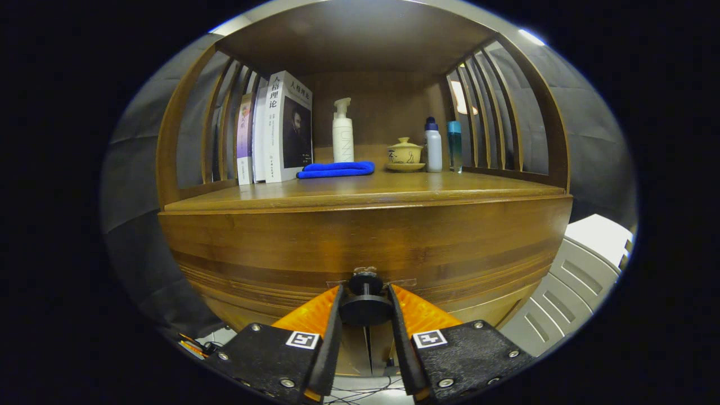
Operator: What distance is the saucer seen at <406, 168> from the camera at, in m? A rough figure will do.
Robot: Somewhere near 0.34 meters.
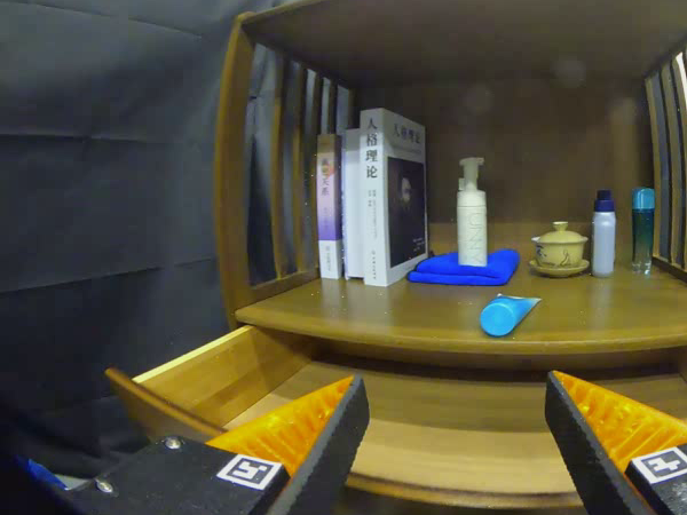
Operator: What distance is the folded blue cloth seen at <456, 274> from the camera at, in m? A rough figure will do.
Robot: Somewhere near 0.48 meters.
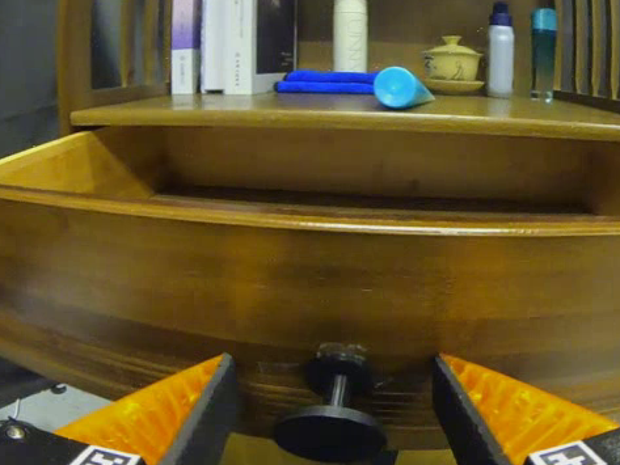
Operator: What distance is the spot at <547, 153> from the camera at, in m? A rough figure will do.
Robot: Somewhere near 0.40 meters.
